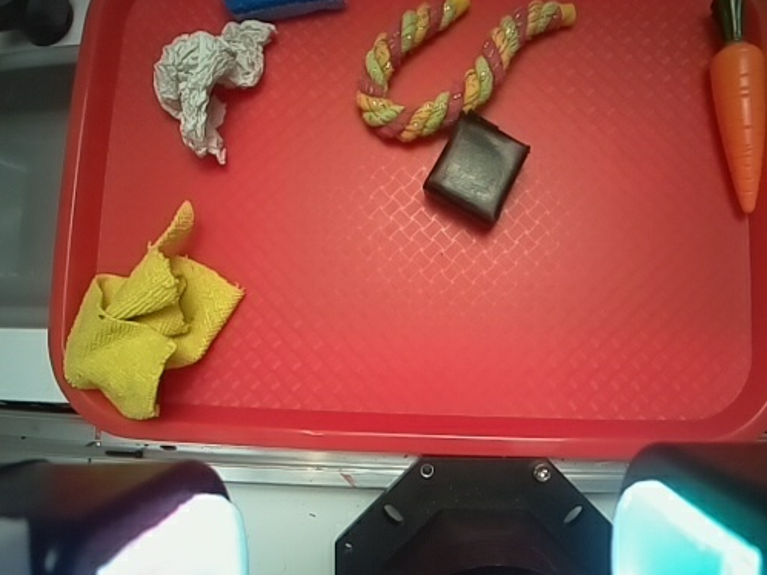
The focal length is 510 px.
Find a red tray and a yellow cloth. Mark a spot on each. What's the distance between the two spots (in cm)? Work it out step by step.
Red tray: pixel (560, 335), depth ~ 28.0 cm
Yellow cloth: pixel (145, 326), depth ~ 25.8 cm
Offset in the image plane ~ 22.0 cm
Depth offset = 28.0 - 25.8 = 2.2 cm
Distance = sqrt(offset in the image plane**2 + depth offset**2) = sqrt(22.0**2 + 2.2**2) = 22.1 cm
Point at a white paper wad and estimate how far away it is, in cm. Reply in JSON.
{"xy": [206, 69], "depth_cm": 27.0}
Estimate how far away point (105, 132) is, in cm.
29.6
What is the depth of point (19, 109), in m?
0.31
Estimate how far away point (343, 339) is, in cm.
28.4
